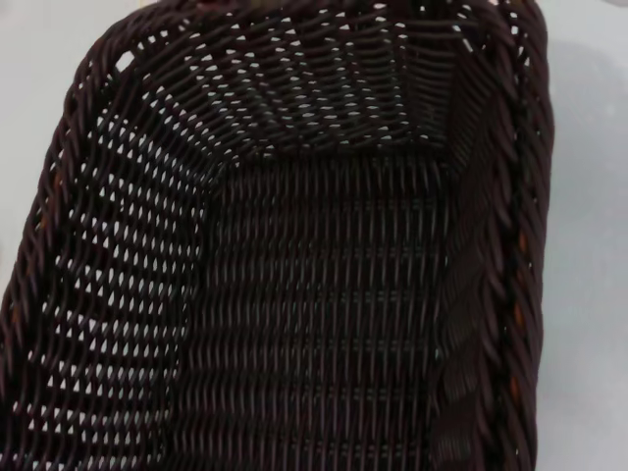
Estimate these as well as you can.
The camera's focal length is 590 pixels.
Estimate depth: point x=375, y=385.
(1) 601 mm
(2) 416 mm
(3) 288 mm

(3) 288 mm

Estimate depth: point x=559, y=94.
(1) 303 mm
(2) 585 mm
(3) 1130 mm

(1) 303 mm

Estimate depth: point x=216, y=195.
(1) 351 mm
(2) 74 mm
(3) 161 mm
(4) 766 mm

(1) 351 mm

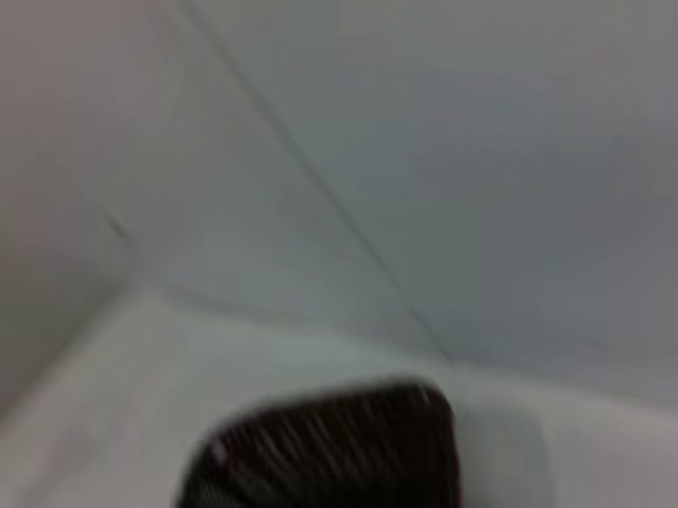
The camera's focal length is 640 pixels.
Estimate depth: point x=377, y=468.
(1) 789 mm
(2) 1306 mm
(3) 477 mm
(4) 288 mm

(3) 477 mm

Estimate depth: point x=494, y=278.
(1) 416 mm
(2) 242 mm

(1) 416 mm

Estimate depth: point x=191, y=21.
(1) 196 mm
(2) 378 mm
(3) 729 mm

(2) 378 mm

